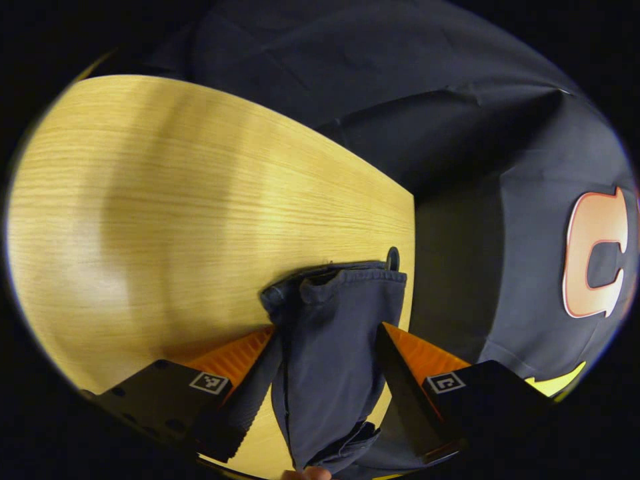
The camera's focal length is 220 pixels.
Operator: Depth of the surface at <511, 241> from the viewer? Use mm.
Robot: It's roughly 265 mm from the lens.
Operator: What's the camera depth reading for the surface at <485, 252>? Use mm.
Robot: About 309 mm.
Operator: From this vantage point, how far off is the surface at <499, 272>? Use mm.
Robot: Maybe 277 mm.
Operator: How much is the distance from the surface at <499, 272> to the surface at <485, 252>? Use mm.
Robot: They're about 53 mm apart.
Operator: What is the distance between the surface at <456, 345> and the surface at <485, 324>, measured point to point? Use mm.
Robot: About 84 mm apart.
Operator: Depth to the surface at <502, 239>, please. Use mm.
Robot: Maybe 280 mm.
